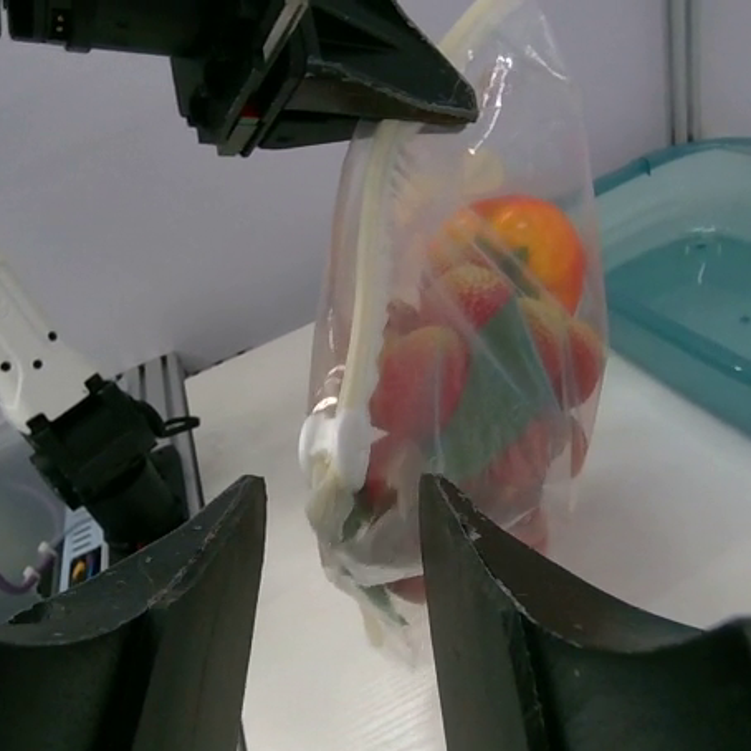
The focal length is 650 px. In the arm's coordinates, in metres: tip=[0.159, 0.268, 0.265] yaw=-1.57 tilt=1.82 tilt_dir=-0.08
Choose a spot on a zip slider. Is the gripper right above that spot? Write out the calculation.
Zip slider: at (333, 439)
Spot straight below the gripper: below the image
Error right in the image ≈ -0.004 m
Error up in the image ≈ 0.028 m
Image right, in the arm's axes = (cos(yaw), sin(yaw)) = (cos(-1.57), sin(-1.57)) = (0.001, -1.000)
Image up, in the arm's axes = (-sin(yaw), cos(yaw)) = (1.000, 0.001)
Move = error right * image right + error up * image up = -0.004 * (0.001, -1.000) + 0.028 * (1.000, 0.001) = (0.028, 0.004) m
Goal = tip + move = (0.159, 0.268) + (0.028, 0.004) = (0.187, 0.272) m
Length of the move = sqrt(0.028^2 + 0.004^2) = 0.028 m
Lined up (within 0.02 m)? 0.028 >= 0.02, so no
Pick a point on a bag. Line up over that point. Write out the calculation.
Bag: at (465, 315)
Spot straight below the gripper: below the image
Error right in the image ≈ 0.040 m
Error up in the image ≈ 0.084 m
Image right, in the arm's axes = (cos(yaw), sin(yaw)) = (cos(-1.57), sin(-1.57)) = (0.001, -1.000)
Image up, in the arm's axes = (-sin(yaw), cos(yaw)) = (1.000, 0.001)
Move = error right * image right + error up * image up = 0.040 * (0.001, -1.000) + 0.084 * (1.000, 0.001) = (0.084, -0.040) m
Goal = tip + move = (0.159, 0.268) + (0.084, -0.040) = (0.243, 0.228) m
Length of the move = sqrt(0.084^2 + (-0.040)^2) = 0.093 m
Lined up already (within 0.02 m)? 0.093 >= 0.02, so no
